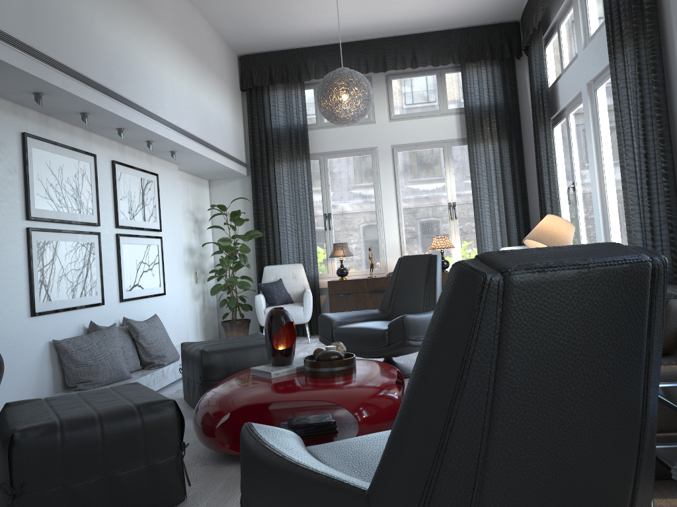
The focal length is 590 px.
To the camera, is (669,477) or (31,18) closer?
(669,477)

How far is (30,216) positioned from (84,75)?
89 cm

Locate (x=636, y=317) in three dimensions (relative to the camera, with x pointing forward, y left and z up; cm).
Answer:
(91, -46, -14)

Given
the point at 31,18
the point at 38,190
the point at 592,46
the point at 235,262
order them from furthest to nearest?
the point at 235,262, the point at 592,46, the point at 38,190, the point at 31,18

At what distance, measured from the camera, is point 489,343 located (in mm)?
833

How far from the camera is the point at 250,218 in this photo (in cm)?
687

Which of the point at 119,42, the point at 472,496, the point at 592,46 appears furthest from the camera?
the point at 592,46

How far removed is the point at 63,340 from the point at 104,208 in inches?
44.1

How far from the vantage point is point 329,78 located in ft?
16.7

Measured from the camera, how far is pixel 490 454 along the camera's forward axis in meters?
0.87

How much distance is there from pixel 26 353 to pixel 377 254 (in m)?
4.05

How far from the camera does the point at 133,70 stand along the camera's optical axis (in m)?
4.12

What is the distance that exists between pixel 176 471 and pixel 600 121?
13.2ft

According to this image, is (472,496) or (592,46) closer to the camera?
(472,496)

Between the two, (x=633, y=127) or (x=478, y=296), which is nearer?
(x=478, y=296)

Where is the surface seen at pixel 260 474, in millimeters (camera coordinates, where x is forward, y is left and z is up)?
(1220, 162, -511)

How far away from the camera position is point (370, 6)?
5813 mm

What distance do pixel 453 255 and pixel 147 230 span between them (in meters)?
3.31

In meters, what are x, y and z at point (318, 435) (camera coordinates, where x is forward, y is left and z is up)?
(2.74, 0.09, -0.96)

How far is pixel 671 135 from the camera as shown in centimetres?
330

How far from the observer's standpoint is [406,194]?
667cm

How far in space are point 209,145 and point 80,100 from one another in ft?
7.30

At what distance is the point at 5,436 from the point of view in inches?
73.5
